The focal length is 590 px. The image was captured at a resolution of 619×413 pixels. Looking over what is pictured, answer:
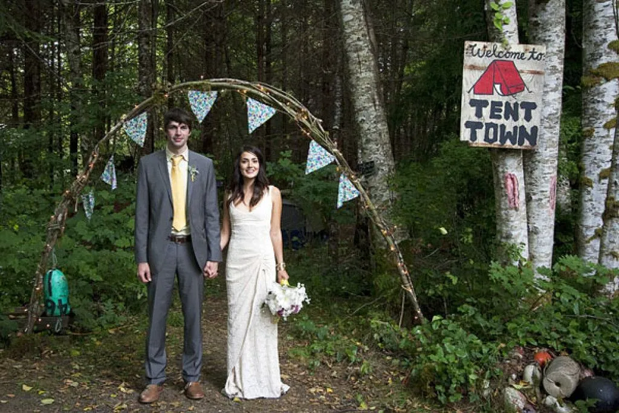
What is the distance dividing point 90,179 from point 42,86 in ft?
45.0

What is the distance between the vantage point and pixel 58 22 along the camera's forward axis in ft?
43.2

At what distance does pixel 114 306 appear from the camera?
21.2 ft

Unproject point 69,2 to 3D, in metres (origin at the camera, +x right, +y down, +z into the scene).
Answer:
(-3.65, -3.11, 8.91)

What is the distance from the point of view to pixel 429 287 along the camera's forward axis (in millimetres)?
5820

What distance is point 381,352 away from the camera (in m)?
5.34

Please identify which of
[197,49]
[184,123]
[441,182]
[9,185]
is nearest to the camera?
[184,123]

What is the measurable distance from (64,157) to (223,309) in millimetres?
4206

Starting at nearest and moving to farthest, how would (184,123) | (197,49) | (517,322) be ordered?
(184,123) → (517,322) → (197,49)

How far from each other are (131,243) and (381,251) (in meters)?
2.80

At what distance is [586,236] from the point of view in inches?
219

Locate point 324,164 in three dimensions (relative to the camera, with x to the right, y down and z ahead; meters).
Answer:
(0.12, -0.35, 4.88)

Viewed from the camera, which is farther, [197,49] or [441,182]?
[197,49]

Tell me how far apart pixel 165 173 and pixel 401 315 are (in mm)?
2681

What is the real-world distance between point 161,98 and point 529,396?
12.1ft

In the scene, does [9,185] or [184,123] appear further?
[9,185]

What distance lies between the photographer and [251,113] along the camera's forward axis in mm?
4633

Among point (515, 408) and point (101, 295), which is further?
point (101, 295)

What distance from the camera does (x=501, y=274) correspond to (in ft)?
15.7

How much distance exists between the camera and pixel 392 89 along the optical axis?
14.7 metres

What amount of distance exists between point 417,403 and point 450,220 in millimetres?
1996

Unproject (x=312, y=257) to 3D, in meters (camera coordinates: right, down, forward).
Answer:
(0.04, 0.72, 8.34)

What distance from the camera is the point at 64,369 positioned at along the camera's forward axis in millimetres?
4805
